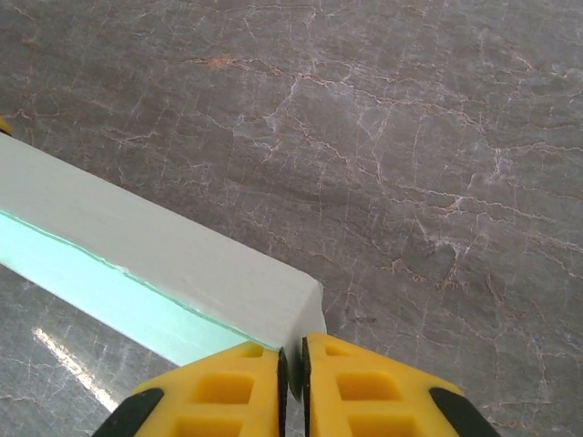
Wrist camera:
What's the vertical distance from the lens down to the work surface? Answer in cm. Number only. 21.8
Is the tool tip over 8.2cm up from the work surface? Yep.
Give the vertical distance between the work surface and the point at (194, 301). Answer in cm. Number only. 12.4
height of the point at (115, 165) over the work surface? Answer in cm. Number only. 0.0
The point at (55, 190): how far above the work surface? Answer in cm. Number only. 11.3
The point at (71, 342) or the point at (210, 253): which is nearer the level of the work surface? point at (71, 342)
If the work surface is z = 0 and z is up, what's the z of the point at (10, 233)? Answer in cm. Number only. 11.1
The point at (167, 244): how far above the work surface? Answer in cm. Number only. 11.9
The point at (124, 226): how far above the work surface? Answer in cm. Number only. 11.7
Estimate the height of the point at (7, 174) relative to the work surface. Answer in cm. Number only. 11.1
